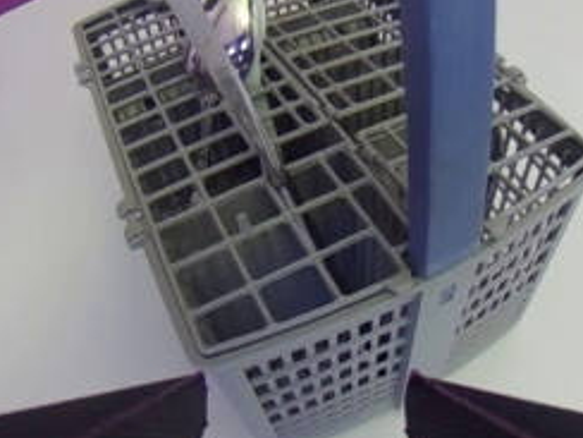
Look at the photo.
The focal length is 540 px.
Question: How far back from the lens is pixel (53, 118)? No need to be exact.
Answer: Depth: 41 cm.

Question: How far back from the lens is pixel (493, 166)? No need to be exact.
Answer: Depth: 16 cm.

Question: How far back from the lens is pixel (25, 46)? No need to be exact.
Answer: Depth: 51 cm.

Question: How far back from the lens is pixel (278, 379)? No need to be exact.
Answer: Depth: 16 cm.

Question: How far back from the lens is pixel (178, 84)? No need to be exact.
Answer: Depth: 21 cm.

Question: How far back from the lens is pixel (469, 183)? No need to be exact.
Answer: Depth: 12 cm.

